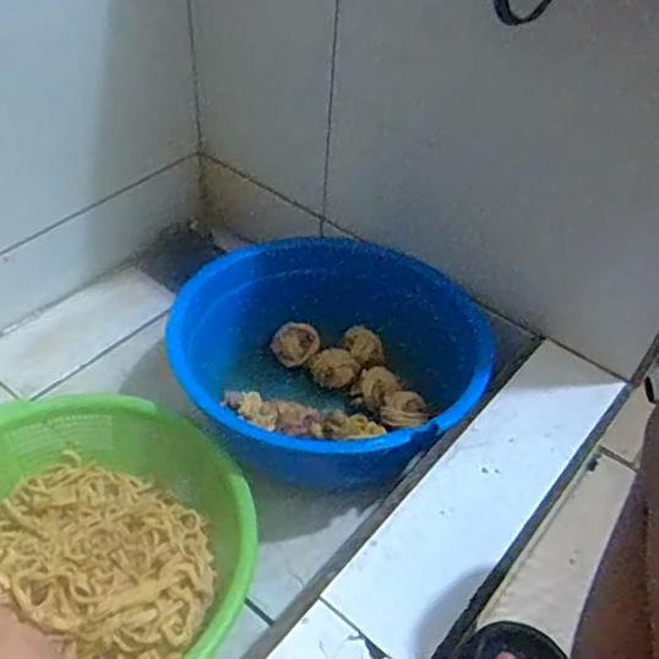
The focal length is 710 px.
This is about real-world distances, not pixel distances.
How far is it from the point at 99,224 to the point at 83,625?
512 mm

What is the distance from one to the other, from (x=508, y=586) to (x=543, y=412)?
219 mm

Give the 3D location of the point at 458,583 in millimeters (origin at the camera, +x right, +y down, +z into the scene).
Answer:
(103, 203, 563)

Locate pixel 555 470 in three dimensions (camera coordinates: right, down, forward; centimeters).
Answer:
(20.2, 12.6, 63.0)

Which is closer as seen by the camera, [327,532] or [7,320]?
[327,532]

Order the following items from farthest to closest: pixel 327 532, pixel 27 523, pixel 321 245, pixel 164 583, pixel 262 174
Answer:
pixel 262 174, pixel 321 245, pixel 327 532, pixel 27 523, pixel 164 583

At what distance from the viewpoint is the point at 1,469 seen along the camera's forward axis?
0.65 metres

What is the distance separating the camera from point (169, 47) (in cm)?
84.3

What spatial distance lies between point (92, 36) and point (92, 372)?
360 mm

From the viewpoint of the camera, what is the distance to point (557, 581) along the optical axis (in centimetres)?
79.8

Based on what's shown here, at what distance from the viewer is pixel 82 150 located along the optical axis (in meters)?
0.80

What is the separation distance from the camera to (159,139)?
35.82 inches

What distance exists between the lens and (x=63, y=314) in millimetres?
850

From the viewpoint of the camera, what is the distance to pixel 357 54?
0.72 meters

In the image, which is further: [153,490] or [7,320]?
[7,320]

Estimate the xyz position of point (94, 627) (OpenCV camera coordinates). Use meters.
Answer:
(-0.178, 0.226, 0.534)

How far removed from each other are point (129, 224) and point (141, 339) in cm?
16.8

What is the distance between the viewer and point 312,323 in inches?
33.14

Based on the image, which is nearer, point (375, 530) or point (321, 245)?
point (375, 530)

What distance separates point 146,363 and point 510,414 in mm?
432

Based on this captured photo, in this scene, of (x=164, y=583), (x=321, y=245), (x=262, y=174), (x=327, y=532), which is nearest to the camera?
(x=164, y=583)

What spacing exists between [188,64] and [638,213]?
1.808ft

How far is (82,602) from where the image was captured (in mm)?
545
